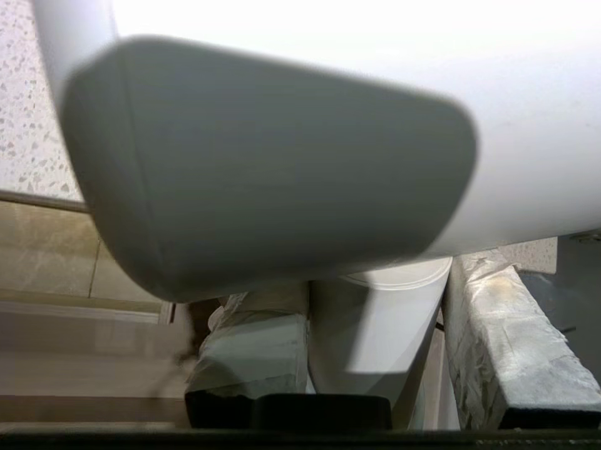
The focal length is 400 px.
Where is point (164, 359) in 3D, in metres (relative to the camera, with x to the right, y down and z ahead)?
(-0.256, 0.255, 0.789)

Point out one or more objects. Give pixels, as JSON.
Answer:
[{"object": "hair dryer", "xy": [561, 125]}]

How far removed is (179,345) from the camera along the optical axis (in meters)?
0.798

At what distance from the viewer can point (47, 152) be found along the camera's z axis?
0.874 feet

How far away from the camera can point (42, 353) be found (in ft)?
2.420

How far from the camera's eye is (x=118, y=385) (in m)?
0.765

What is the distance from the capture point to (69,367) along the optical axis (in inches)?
29.42

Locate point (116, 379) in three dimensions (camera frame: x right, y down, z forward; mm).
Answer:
(-335, 284, 765)

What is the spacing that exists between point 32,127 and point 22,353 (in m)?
0.624

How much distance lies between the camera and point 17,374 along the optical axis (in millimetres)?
727

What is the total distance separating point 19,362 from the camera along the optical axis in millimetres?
728

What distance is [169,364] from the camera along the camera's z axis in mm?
791
